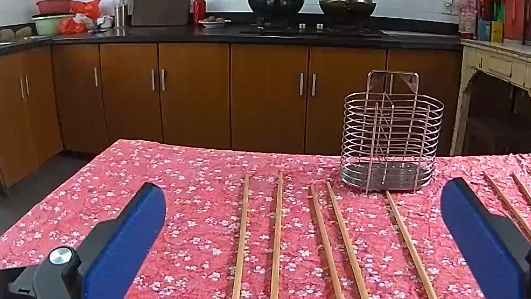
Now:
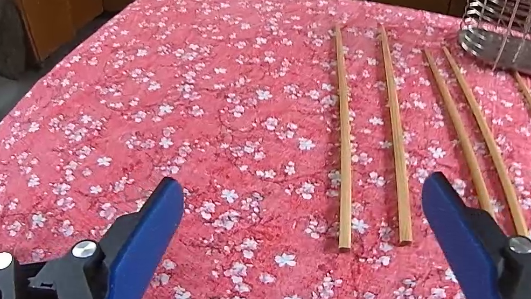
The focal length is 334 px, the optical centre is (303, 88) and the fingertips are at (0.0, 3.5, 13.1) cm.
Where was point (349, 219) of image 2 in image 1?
[239, 290]
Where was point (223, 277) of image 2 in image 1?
out of view
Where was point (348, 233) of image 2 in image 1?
[237, 297]
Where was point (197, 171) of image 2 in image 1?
[149, 266]
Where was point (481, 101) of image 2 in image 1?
[349, 217]
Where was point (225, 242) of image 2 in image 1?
out of view
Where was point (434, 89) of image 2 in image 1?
[312, 213]
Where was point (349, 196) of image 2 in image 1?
[239, 279]
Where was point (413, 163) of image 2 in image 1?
[286, 260]
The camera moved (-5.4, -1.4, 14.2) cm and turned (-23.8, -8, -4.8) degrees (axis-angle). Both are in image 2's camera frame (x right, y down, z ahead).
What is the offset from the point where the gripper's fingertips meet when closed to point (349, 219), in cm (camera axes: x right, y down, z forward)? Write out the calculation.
In image 1: (239, 290)
Lens distortion: too large to triangulate
Depth ≈ 17.1 cm
Right of the camera ≈ 2.5 cm
Down from the camera ≈ 7.2 cm
From the fingertips = (right, down, depth) − fingertips = (2.5, 7.2, 17.1) − (0.0, 3.5, 13.1) = (2.5, 3.7, 4.0) cm
Between the fingers? no
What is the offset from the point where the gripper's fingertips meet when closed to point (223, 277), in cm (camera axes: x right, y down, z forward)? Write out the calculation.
In image 1: out of view, so can't triangulate
Depth ≈ 14.3 cm
Right of the camera ≈ -4.0 cm
Down from the camera ≈ 9.4 cm
From the fingertips = (right, down, depth) − fingertips = (-4.0, 9.4, 14.3) − (0.0, 3.5, 13.1) = (-4.0, 5.9, 1.2) cm
Between the fingers? no
